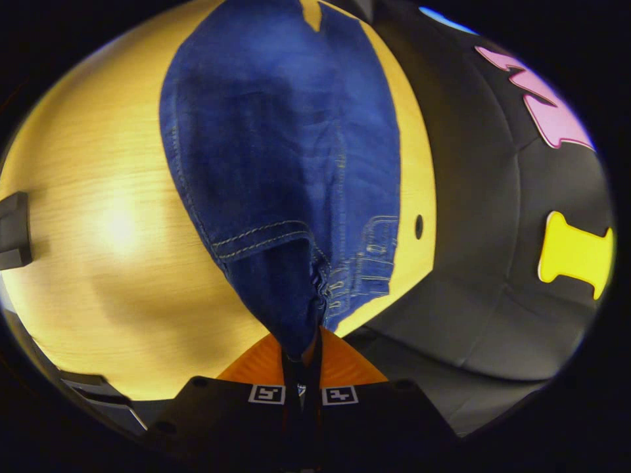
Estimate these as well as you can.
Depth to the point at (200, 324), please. 13.3cm.
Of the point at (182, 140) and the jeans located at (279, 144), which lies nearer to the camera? The point at (182, 140) is closer.
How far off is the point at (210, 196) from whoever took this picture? Close to 11.2cm.
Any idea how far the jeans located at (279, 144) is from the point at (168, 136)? roughly 7.7cm
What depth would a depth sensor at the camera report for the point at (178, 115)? Approximately 9.1cm.
